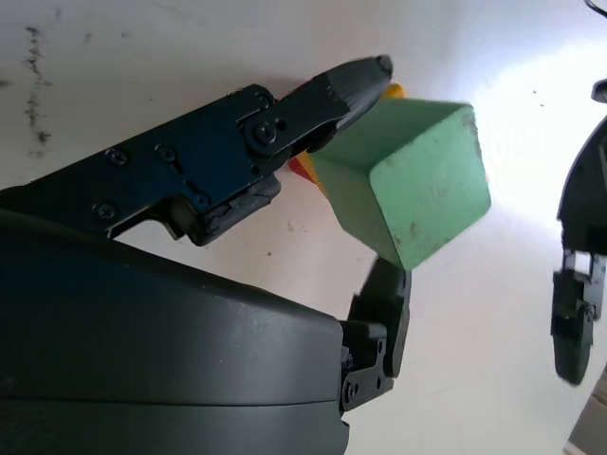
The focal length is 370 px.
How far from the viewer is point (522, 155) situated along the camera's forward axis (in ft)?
1.162

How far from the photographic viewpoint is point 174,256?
249mm

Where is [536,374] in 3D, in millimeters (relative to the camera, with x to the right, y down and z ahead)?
(314, 205, 516)

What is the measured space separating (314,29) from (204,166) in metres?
0.193

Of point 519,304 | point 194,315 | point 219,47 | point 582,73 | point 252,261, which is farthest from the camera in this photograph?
point 519,304

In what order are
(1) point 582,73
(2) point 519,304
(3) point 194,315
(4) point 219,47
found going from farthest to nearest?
1. (2) point 519,304
2. (1) point 582,73
3. (4) point 219,47
4. (3) point 194,315

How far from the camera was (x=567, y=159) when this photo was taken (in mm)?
382

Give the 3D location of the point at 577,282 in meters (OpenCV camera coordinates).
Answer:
(0.186, 0.038, 0.258)

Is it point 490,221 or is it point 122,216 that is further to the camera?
point 490,221

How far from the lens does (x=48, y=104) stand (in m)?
0.193

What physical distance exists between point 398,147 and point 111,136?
0.171 metres

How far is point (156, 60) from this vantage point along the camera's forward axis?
0.678 ft

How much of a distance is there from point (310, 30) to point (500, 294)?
1.129ft

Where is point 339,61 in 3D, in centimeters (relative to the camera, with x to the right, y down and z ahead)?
(1.9, -11.3, 25.0)

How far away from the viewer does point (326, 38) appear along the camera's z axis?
0.242 meters

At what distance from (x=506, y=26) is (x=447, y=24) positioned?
61mm

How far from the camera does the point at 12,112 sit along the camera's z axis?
188mm

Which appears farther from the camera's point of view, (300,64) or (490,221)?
(490,221)

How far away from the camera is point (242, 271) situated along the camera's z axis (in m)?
0.275

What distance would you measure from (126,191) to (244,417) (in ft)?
0.160

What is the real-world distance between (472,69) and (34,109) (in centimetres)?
30.0

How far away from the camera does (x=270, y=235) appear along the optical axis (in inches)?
10.81
